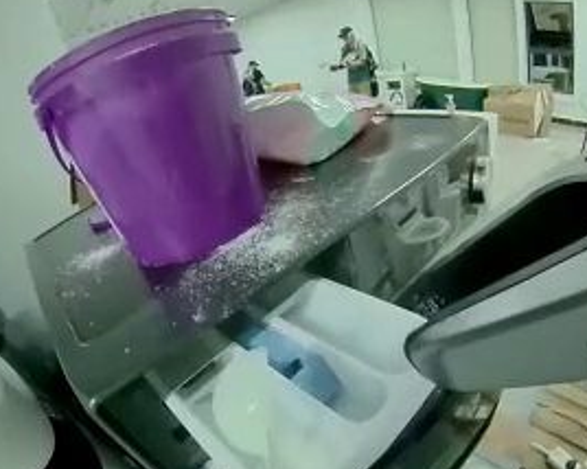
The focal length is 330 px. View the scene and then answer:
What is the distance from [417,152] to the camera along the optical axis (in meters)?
0.38

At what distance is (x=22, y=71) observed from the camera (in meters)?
1.18

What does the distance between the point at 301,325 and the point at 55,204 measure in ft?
5.17

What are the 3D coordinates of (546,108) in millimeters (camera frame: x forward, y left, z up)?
(3966, -3311, 1841)

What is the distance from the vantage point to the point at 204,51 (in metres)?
0.21

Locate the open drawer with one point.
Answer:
(331, 367)

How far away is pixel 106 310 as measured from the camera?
222mm

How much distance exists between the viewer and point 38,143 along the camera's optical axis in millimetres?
1272

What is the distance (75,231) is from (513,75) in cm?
596.5

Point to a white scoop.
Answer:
(261, 413)

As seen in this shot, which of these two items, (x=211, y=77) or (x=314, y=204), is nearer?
(x=211, y=77)

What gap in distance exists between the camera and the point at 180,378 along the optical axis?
0.19 meters

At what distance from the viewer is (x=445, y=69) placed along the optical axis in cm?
507.9

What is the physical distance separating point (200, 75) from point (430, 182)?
23.3cm

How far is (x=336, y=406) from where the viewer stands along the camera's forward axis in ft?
0.61

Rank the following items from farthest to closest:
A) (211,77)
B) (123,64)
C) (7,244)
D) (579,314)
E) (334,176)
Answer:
(7,244), (334,176), (211,77), (123,64), (579,314)

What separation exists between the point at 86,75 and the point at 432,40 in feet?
20.04

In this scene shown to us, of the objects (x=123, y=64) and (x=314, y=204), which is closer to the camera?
(x=123, y=64)

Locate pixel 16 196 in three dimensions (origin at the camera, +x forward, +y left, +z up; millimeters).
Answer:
(1201, 1173, 234)
